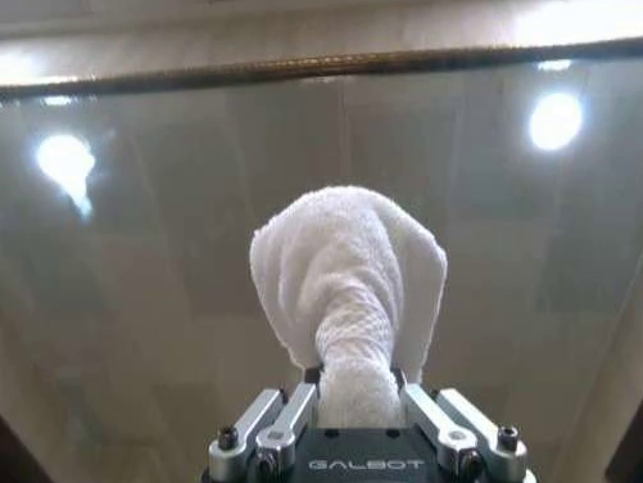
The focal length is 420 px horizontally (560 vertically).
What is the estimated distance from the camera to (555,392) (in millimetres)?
1503

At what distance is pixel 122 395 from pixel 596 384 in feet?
6.069

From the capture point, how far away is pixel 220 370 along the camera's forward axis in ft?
5.310

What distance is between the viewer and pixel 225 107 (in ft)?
3.464

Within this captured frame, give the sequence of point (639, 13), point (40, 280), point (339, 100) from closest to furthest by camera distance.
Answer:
1. point (639, 13)
2. point (339, 100)
3. point (40, 280)

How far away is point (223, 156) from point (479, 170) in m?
0.677

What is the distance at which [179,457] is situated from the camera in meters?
2.003

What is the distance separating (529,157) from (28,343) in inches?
72.57

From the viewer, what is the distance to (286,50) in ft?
2.447

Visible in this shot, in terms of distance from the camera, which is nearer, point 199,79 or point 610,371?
point 199,79

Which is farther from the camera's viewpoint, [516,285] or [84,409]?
[84,409]

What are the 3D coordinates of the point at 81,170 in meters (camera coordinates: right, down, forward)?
(-0.687, -0.153, 1.201)

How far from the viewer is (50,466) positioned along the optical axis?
1.788 m

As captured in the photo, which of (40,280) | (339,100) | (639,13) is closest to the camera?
(639,13)

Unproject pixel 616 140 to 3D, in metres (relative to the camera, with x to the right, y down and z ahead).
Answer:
(0.724, -0.186, 1.003)

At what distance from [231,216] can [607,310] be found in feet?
3.876

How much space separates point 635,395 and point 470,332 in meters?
0.505

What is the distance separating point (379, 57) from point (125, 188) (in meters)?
0.864

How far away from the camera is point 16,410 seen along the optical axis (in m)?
1.633

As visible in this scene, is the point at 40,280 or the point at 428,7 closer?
the point at 428,7

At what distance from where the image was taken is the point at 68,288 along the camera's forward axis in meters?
1.464

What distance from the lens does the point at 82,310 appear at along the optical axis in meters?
1.517

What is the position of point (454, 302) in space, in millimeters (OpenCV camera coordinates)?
(425, 145, 1322)
